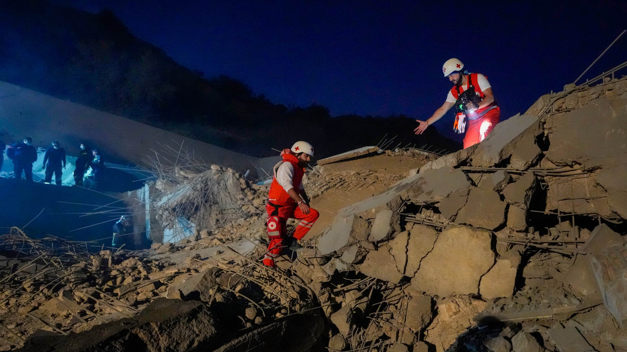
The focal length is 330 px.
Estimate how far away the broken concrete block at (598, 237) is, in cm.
240.0
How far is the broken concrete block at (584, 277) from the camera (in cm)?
243.4
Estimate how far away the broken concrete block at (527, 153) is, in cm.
292.8
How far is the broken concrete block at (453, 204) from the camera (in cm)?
301.4
